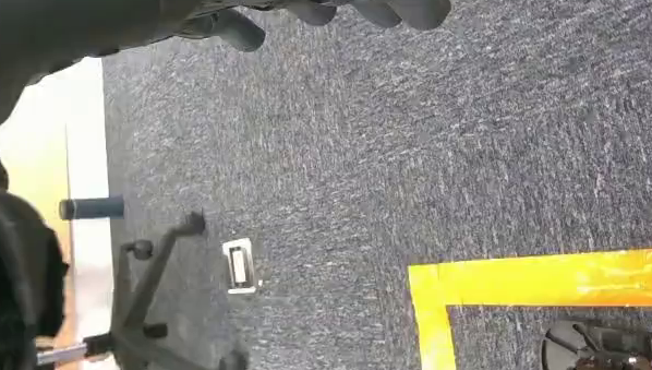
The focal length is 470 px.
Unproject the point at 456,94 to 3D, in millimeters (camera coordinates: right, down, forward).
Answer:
(199, -138, 709)

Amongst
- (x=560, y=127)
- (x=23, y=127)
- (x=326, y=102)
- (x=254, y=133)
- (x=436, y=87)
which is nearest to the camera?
(x=560, y=127)

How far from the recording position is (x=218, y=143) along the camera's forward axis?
4.072 feet

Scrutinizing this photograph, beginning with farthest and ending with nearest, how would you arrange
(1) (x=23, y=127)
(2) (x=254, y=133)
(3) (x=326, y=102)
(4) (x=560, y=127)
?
(1) (x=23, y=127) > (2) (x=254, y=133) > (3) (x=326, y=102) > (4) (x=560, y=127)

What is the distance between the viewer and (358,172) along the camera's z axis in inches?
33.91

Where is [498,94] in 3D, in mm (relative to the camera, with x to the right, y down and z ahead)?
(245, -128, 657)

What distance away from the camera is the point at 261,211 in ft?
3.578

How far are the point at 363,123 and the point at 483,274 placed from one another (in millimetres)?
343

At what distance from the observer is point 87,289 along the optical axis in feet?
5.801

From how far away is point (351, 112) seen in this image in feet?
2.880

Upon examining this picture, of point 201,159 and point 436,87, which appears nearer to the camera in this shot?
point 436,87

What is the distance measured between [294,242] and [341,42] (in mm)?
420

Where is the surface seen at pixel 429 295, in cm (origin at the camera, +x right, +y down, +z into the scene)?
(16.3, 17.4, 73.7)

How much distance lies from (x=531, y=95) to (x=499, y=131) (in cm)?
6.3

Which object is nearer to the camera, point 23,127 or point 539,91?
point 539,91

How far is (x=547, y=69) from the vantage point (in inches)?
23.78

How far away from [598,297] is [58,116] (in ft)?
6.321

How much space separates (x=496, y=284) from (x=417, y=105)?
30.6cm

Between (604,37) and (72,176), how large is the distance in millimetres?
1855

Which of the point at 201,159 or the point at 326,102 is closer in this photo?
the point at 326,102

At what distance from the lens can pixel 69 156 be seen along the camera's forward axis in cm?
184.2

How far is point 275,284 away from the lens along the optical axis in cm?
104.1

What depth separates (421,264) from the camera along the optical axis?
0.748 metres
